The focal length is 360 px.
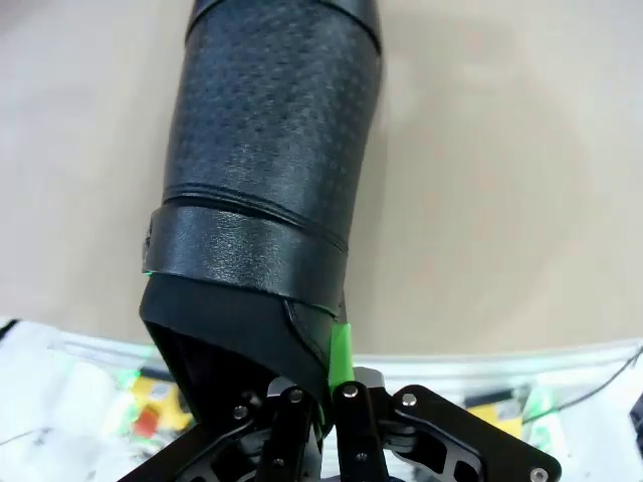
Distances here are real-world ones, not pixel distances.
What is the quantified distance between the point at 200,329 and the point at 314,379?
0.037 metres

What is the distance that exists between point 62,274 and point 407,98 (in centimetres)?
30.3

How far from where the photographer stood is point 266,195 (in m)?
0.098

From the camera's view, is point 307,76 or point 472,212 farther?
point 472,212

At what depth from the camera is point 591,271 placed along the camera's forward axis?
19.8 cm

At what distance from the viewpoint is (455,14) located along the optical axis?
5.61 inches

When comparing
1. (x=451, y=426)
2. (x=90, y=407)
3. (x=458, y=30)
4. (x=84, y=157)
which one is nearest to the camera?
(x=451, y=426)

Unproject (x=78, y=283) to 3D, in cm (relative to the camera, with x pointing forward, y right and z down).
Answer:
(26.3, -21.0, 3.1)

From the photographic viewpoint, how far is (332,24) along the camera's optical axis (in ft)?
0.333

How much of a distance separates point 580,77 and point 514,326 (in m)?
0.168

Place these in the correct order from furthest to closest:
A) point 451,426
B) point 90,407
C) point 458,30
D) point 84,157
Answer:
point 90,407 > point 84,157 > point 458,30 > point 451,426

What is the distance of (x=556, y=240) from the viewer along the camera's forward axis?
7.57 inches

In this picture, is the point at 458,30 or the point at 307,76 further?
the point at 458,30

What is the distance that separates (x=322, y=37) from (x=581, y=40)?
0.147 metres

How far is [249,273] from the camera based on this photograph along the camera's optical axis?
94 millimetres

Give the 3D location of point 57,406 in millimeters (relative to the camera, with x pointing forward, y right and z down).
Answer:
(442, -434, 260)

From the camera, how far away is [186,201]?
9.7 cm

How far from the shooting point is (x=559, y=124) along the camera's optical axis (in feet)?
0.524

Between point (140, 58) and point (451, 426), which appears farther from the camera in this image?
point (140, 58)

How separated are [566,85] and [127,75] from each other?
24.5cm

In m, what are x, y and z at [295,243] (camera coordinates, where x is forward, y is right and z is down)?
(0.101, -0.007, -0.001)

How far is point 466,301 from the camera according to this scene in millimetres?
222

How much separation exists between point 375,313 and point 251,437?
15.0 centimetres
